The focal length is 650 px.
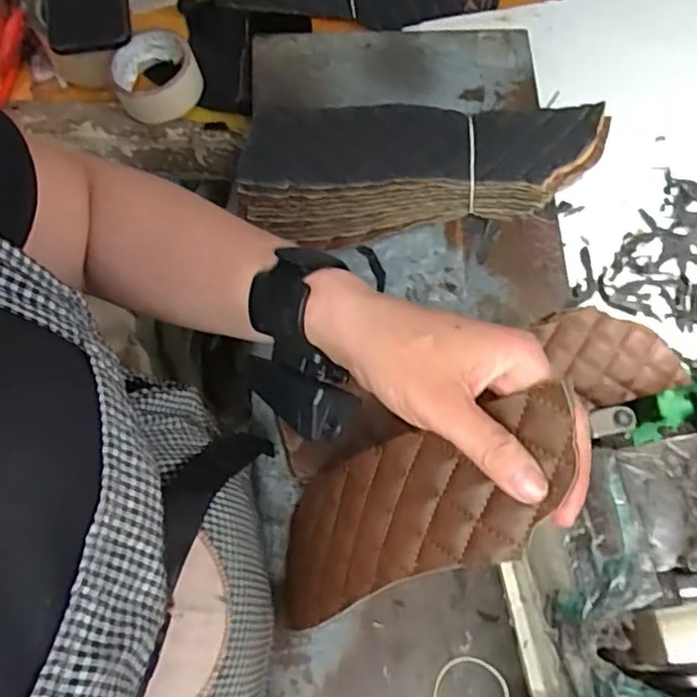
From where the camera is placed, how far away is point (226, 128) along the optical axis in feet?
2.17

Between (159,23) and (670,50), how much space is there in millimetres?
507

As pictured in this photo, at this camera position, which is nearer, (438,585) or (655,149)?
(438,585)

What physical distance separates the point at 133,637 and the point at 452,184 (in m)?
0.38

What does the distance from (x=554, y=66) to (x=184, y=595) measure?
21.07 inches

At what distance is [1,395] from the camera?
9.02 inches

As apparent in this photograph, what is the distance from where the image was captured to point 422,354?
0.28 metres

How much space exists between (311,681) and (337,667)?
1.9cm

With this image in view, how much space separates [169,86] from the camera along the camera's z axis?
0.66m

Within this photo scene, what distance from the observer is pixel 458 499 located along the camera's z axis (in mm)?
298

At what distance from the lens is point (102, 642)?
8.81 inches

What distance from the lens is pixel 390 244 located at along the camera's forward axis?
0.54 m

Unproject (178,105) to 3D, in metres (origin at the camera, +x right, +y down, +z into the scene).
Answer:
(-0.174, -0.249, 0.668)

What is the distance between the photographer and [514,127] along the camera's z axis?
505 mm

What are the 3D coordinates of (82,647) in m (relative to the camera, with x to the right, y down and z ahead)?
(-0.088, 0.098, 0.215)

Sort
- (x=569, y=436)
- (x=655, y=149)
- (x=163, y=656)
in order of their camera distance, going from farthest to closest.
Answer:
(x=655, y=149), (x=163, y=656), (x=569, y=436)

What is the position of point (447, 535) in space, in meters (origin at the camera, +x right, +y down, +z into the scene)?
(0.045, 0.086, 0.300)

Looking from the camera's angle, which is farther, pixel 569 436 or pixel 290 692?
pixel 290 692

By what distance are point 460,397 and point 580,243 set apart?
30.3 cm

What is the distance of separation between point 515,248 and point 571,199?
0.212 feet

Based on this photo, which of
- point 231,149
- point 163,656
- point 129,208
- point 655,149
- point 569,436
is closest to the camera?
point 569,436

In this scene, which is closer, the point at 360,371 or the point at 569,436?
the point at 569,436

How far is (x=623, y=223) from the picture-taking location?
0.53 m
